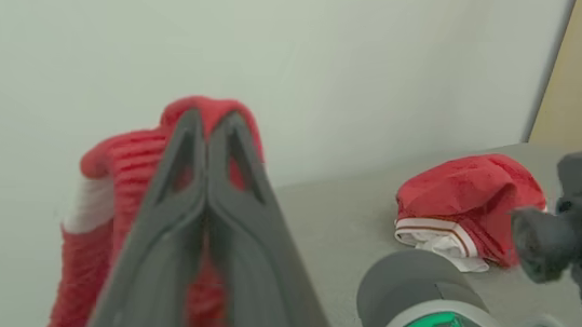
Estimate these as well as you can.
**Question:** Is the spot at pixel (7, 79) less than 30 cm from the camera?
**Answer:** no

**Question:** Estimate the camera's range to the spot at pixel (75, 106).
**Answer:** 65 cm

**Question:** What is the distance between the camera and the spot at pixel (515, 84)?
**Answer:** 143 cm

